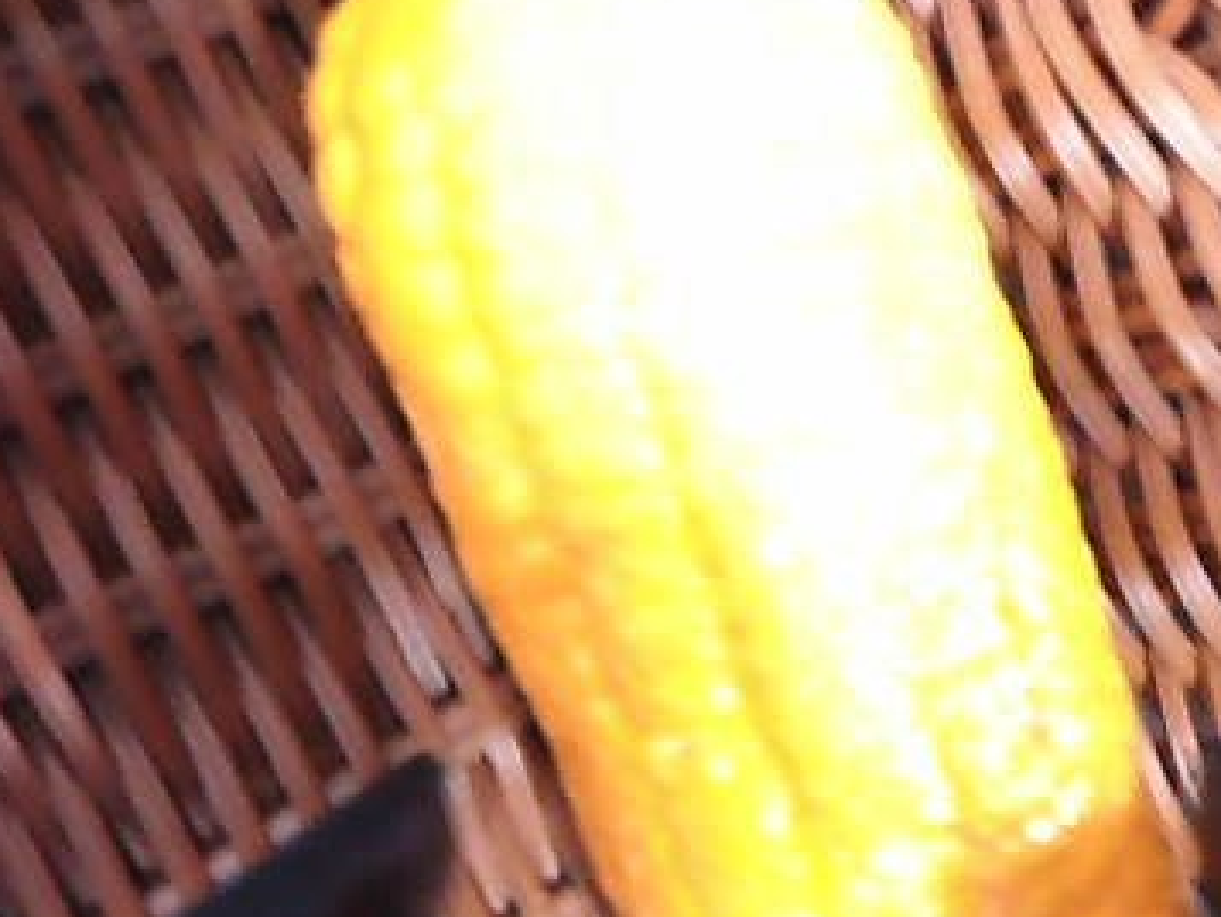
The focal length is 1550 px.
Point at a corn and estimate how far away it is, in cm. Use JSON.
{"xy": [767, 583], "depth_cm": 10.3}
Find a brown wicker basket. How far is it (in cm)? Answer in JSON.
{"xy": [49, 446], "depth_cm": 13.0}
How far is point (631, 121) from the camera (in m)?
0.10
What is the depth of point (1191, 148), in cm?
12.2
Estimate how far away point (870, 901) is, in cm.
10.7
